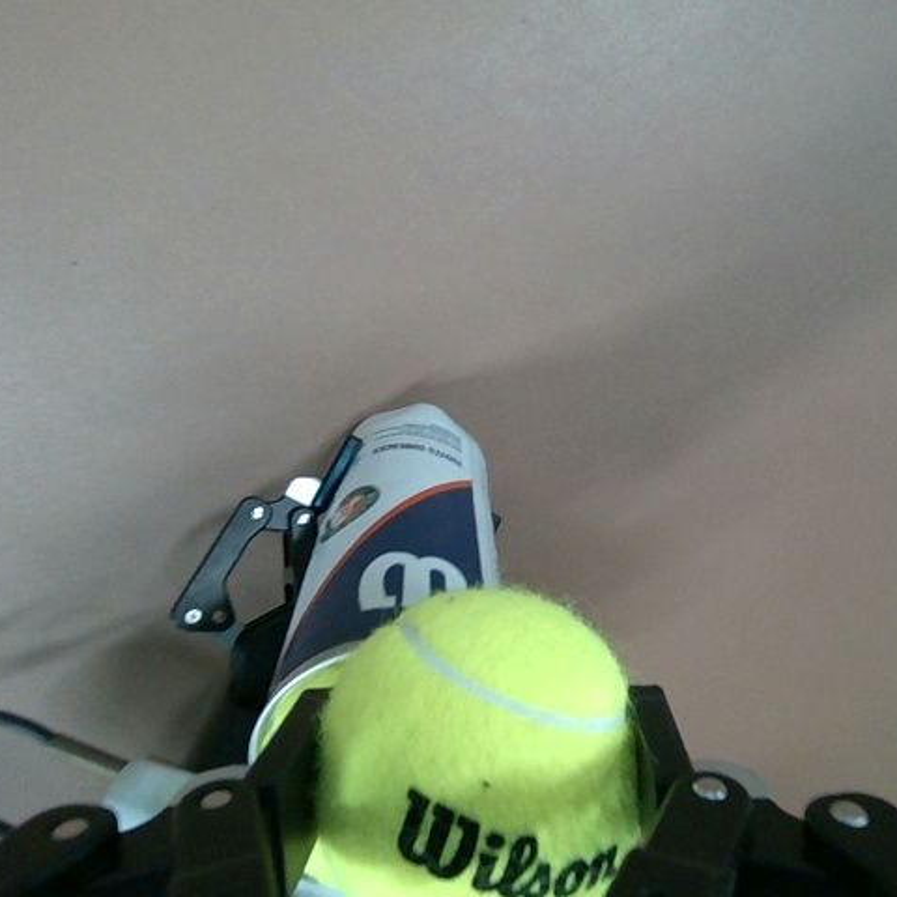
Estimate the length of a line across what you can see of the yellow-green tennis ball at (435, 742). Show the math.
Actual size ≈ 5.7 cm
Endpoints: (322, 742), (632, 742)
Apparent size = 632 - 322 = 310 px
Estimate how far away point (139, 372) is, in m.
0.36
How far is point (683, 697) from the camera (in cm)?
46.9
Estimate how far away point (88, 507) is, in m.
0.38
